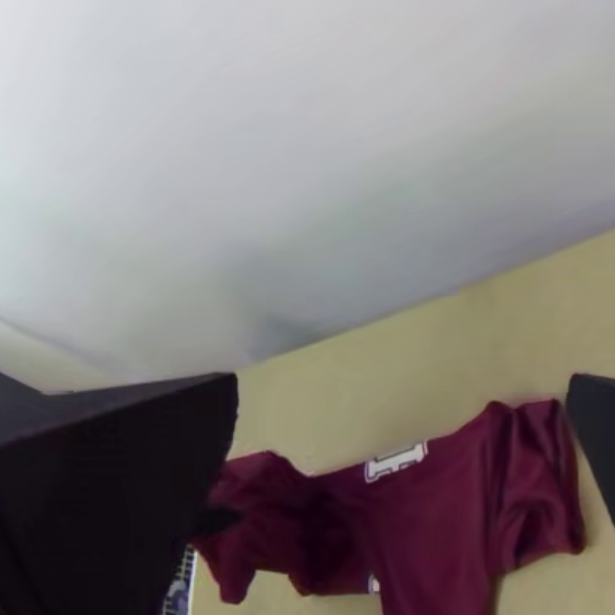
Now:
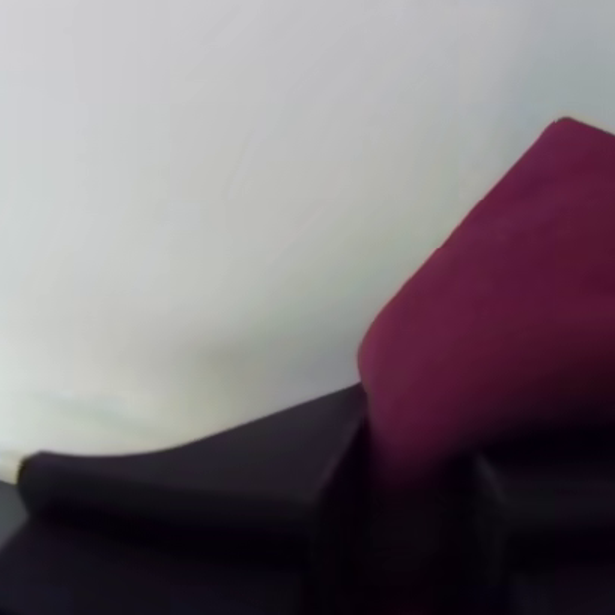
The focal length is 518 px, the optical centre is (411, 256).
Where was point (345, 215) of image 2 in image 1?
[605, 62]
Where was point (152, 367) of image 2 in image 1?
[294, 206]
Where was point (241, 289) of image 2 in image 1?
[468, 116]
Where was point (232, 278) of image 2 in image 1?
[469, 100]
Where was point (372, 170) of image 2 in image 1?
out of view
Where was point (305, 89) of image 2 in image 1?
out of view
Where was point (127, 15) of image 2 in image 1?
out of view
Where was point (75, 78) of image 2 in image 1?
out of view
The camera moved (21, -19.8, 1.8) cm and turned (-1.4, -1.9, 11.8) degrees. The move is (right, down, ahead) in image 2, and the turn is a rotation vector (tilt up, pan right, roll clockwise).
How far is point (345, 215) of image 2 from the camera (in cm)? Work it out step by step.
Same point in image 1: (605, 62)
Lens distortion: too large to triangulate
Estimated depth ≈ 41.6 cm
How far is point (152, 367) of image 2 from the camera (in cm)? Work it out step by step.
Same point in image 1: (294, 206)
Lens distortion: too large to triangulate
Estimated depth ≈ 62.0 cm
